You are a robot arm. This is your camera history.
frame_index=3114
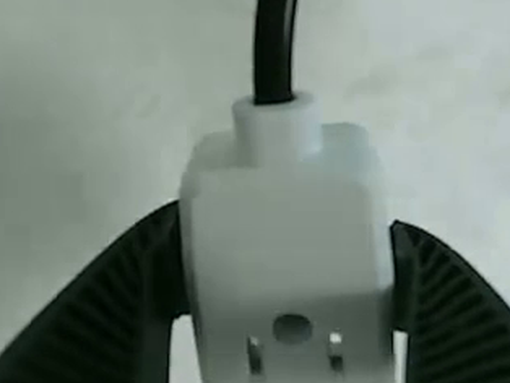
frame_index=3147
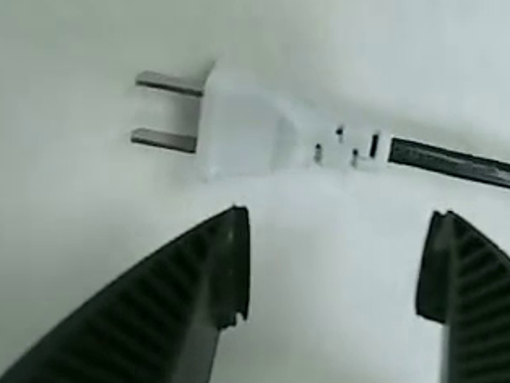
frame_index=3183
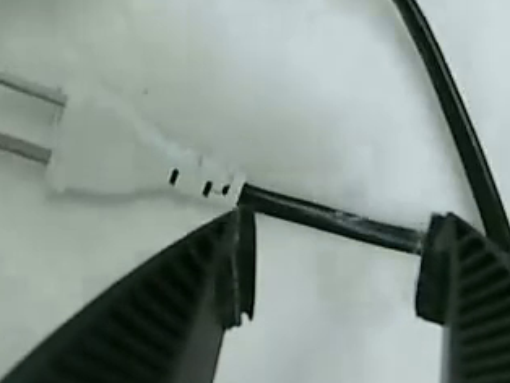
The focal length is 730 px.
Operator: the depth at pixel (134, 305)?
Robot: Approximately 107 mm.
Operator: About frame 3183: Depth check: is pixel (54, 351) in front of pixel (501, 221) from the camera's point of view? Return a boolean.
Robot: True
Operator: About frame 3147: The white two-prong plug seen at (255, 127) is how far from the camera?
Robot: Approximately 152 mm.
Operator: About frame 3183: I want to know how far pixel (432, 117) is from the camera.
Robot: Approximately 138 mm.
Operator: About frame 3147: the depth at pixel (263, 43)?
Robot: Approximately 145 mm.
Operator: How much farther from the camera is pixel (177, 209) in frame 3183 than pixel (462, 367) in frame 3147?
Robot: 57 mm.
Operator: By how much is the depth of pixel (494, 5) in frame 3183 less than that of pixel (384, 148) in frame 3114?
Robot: 52 mm.
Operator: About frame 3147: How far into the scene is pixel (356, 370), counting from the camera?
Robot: Approximately 171 mm.
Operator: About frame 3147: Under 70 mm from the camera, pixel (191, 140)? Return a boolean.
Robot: False
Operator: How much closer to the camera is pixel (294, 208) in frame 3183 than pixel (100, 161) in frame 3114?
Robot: 39 mm.
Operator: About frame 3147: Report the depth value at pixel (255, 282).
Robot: Approximately 166 mm.
